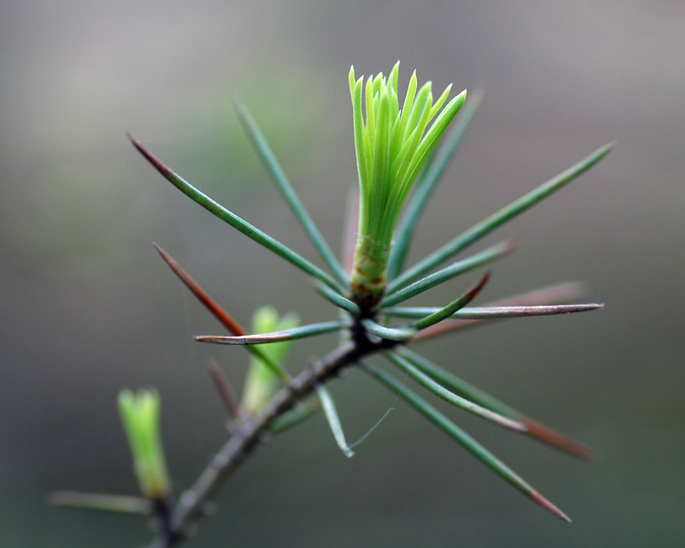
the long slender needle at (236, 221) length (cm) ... 2.1
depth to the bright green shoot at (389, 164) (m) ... 0.057
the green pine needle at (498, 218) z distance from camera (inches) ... 2.5
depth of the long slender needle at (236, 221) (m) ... 0.054
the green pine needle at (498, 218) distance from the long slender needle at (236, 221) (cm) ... 2.5
